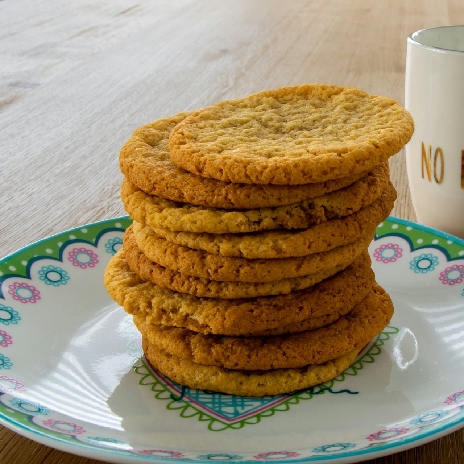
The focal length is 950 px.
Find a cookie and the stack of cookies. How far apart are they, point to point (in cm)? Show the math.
Cookie: pixel (240, 310), depth ~ 32.8 cm
Stack of cookies: pixel (257, 237), depth ~ 32.0 cm
Offset in the image plane ~ 2.6 cm
Depth offset = 32.8 - 32.0 = 0.8 cm
Straight-line distance = sqrt(offset in the image plane**2 + depth offset**2) = sqrt(2.6**2 + 0.8**2) = 2.7 cm
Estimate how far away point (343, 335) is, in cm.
34.4
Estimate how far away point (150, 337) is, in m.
0.343
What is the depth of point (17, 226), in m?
0.451
